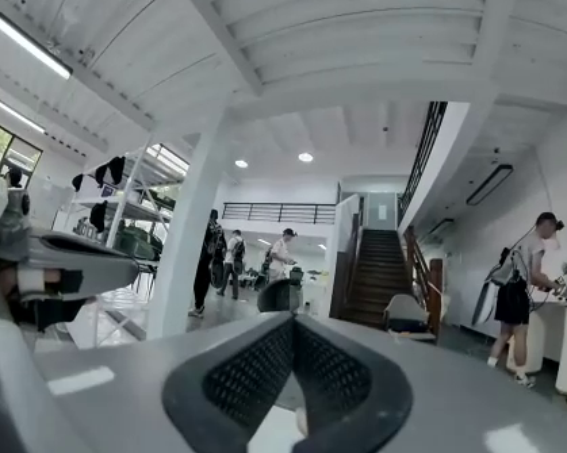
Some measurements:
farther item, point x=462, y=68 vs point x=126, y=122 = point x=126, y=122
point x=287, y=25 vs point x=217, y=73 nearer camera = point x=287, y=25
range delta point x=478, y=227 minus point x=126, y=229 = 1.41 m
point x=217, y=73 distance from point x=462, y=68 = 2.22 m
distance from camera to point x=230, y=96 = 1.88 m
